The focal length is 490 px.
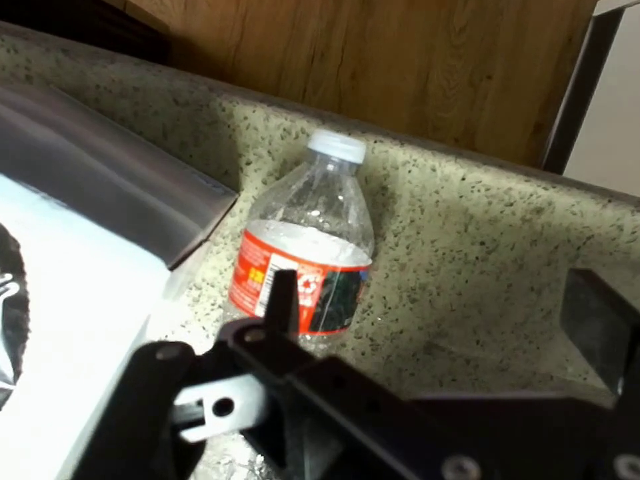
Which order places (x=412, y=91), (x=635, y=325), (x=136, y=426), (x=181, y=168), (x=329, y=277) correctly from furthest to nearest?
(x=412, y=91)
(x=181, y=168)
(x=329, y=277)
(x=635, y=325)
(x=136, y=426)

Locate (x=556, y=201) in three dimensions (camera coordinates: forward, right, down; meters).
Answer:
(0.285, 0.141, -0.023)

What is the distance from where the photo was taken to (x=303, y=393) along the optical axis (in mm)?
89

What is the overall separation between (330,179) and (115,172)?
3.75 inches

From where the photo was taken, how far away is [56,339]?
156 millimetres

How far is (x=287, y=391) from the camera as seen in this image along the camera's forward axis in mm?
94

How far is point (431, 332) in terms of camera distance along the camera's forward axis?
11.93 inches

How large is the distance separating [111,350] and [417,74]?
3.418 feet

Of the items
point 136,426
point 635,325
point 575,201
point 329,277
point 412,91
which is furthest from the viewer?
point 412,91

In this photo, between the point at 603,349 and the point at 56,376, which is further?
the point at 56,376

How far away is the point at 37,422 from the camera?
0.165 m

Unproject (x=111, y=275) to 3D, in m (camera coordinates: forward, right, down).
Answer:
(0.152, -0.063, 0.011)

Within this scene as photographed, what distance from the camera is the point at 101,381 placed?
16.3 centimetres

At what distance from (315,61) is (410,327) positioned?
889mm

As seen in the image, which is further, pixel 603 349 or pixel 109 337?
pixel 109 337

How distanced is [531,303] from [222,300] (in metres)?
0.190

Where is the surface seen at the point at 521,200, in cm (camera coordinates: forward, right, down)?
(28.5, 12.0, -2.4)

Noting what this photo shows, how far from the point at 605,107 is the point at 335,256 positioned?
0.927m

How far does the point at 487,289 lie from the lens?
297mm

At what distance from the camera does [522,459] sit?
3.15 inches

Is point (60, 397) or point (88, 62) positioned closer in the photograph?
point (60, 397)

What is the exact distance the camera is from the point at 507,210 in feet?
0.938

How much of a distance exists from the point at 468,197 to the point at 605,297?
0.510 feet
